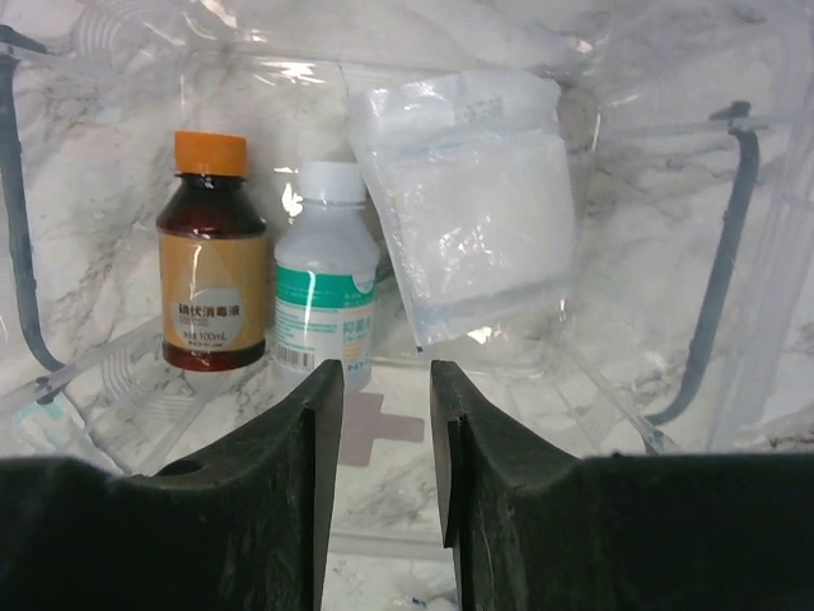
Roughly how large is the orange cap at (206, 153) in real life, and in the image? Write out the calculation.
Actual size ≈ 2.7 cm
Edges: (176, 151), (247, 157)
Apparent size = √((247 − 176)² + (157 − 151)²) = 71 px
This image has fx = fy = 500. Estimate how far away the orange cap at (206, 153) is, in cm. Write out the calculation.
Distance from the camera = focal length × actual size / apparent size = 500 × 2.7 / 71 = 19.0 cm
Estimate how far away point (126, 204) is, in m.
0.240
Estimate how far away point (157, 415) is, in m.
0.271
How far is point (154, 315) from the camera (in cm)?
25.5
